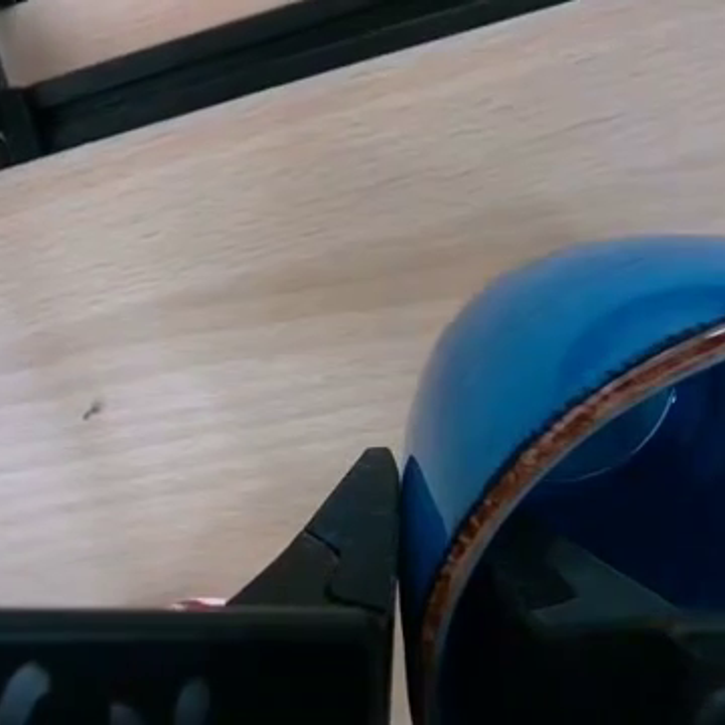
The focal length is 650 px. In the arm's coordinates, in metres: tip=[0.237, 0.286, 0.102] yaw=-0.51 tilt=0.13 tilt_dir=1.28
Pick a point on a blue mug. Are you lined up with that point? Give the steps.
Blue mug: pixel (677, 464)
Going straight down, the gripper lands at: (405, 387)
Offset right in the picture ≈ 0.056 m
Offset up in the picture ≈ -0.008 m
Picture right, in the arm's axes = (cos(yaw), sin(yaw)) = (cos(-0.51), sin(-0.51)) = (0.873, -0.488)
Picture up, in the arm's axes = (-sin(yaw), cos(yaw)) = (0.488, 0.873)
Move = offset right × picture right + offset up × picture up = 0.056 × (0.873, -0.488) + (-0.008) × (0.488, 0.873) = (0.045, -0.034) m
New position = tip + move = (0.237, 0.286) + (0.045, -0.034) = (0.282, 0.252) m
Distance to move = √(0.045² + (-0.034)²) = 0.056 m
Lined up (within 0.02 m)? 0.056 ≥ 0.02, so no
